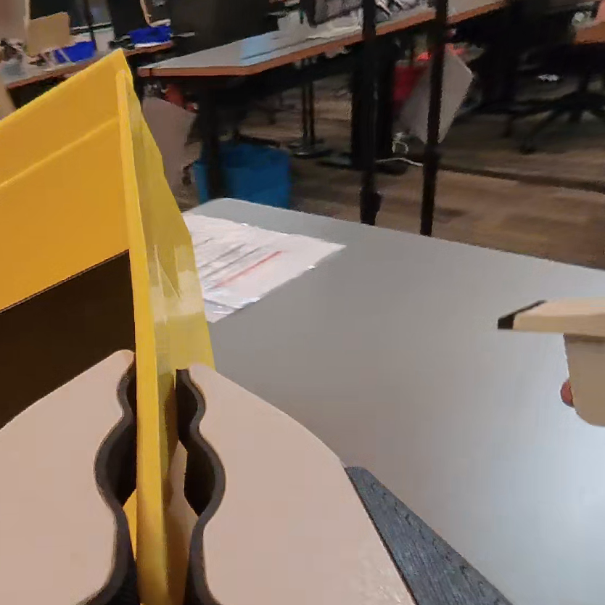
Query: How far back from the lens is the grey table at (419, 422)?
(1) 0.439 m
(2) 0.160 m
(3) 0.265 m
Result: (1) 0.439 m
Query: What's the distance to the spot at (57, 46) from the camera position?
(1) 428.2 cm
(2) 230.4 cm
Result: (1) 428.2 cm
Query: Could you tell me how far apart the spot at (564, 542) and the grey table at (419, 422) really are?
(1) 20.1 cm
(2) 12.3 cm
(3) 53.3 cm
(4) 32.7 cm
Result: (2) 12.3 cm
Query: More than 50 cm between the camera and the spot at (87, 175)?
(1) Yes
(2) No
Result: (2) No
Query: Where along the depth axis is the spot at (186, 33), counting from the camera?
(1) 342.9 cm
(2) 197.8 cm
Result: (1) 342.9 cm
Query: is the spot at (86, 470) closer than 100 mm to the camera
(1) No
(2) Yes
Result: (2) Yes
